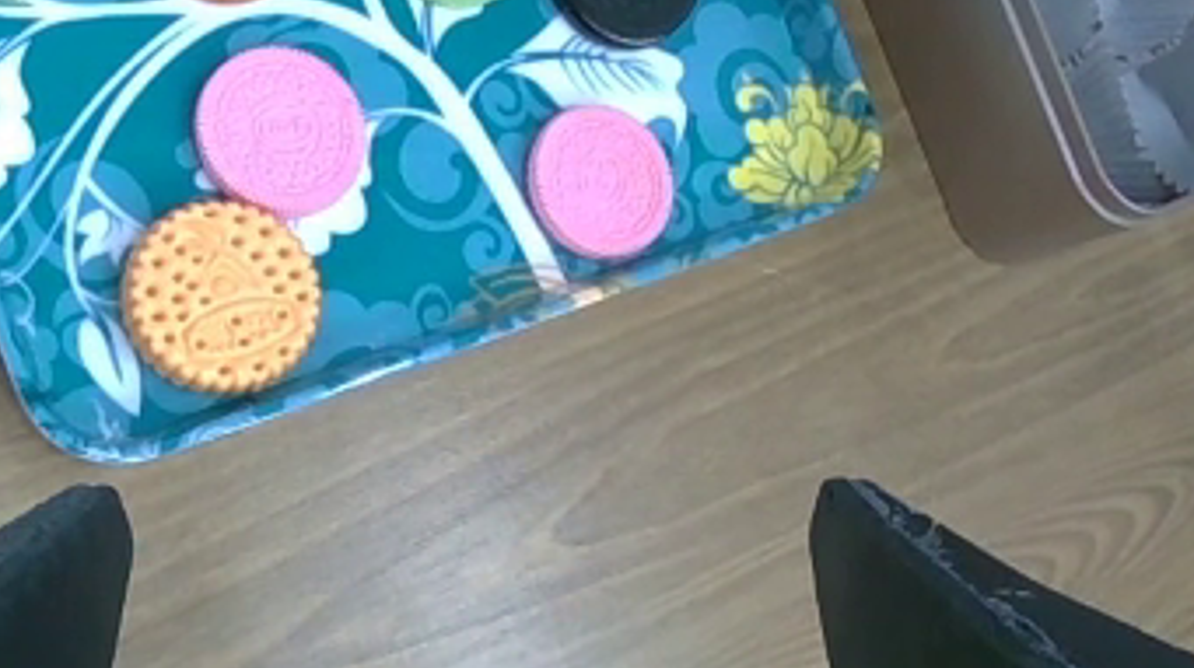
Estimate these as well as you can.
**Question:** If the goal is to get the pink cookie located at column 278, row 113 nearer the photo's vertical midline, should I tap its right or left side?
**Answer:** Left

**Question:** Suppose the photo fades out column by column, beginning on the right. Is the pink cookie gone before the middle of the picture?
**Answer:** No

